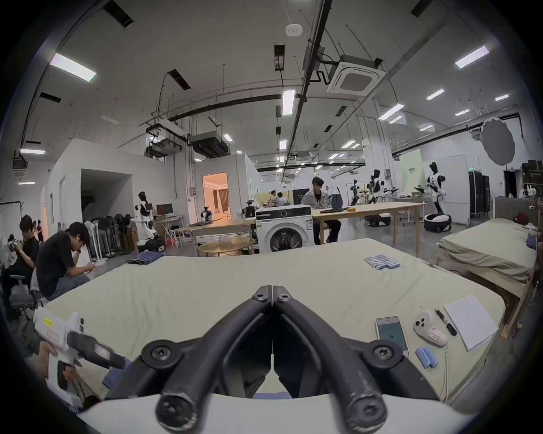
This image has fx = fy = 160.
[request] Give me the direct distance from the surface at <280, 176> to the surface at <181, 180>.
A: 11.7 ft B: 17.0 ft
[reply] B: 17.0 ft
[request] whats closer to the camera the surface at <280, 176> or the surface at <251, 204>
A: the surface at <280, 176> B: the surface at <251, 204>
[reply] B: the surface at <251, 204>
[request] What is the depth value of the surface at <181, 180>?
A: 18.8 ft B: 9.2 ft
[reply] A: 18.8 ft
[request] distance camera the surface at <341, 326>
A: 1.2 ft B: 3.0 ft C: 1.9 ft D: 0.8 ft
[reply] A: 1.2 ft
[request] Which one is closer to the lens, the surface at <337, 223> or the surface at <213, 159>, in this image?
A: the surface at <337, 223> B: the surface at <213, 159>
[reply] A: the surface at <337, 223>
